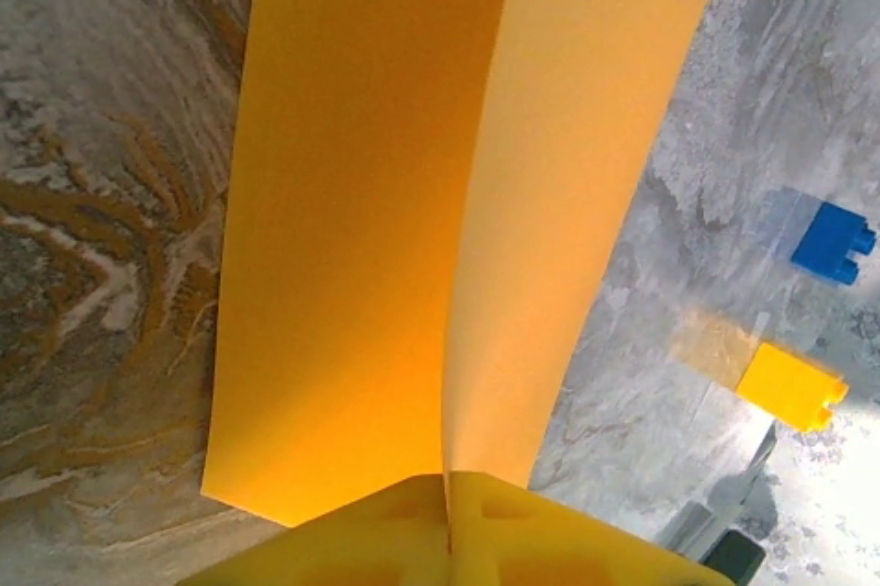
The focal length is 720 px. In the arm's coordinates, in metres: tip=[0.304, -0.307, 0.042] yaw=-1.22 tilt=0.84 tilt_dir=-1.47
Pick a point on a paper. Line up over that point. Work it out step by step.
Paper: pixel (425, 131)
Where the gripper would land: (309, 402)
Error right in the image ≈ 0.009 m
Error up in the image ≈ 0.048 m
Image right, in the arm's axes = (cos(yaw), sin(yaw)) = (cos(-1.22), sin(-1.22)) = (0.344, -0.939)
Image up, in the arm's axes = (-sin(yaw), cos(yaw)) = (0.939, 0.344)
Move = error right × image right + error up × image up = 0.009 × (0.344, -0.939) + 0.048 × (0.939, 0.344) = (0.048, 0.008) m
Target = tip + move = (0.304, -0.307) + (0.048, 0.008) = (0.352, -0.299) m
Distance to move = √(0.048² + 0.008²) = 0.049 m
Already lined up (within 0.02 m)? 0.049 ≥ 0.02, so no
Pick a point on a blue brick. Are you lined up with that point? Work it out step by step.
Blue brick: pixel (829, 241)
Where the gripper would land: (309, 402)
Error right in the image ≈ 0.273 m
Error up in the image ≈ -0.110 m (measured parallel to the ground, though from here the point appears above the landing spot)
Image right, in the arm's axes = (cos(yaw), sin(yaw)) = (cos(-1.22), sin(-1.22)) = (0.344, -0.939)
Image up, in the arm's axes = (-sin(yaw), cos(yaw)) = (0.939, 0.344)
Move = error right × image right + error up × image up = 0.273 × (0.344, -0.939) + (-0.110) × (0.939, 0.344) = (-0.009, -0.294) m
Target = tip + move = (0.304, -0.307) + (-0.009, -0.294) = (0.295, -0.601) m
Distance to move = √((-0.009)² + (-0.294)²) = 0.294 m
Lined up (within 0.02 m)? 0.294 ≥ 0.02, so no
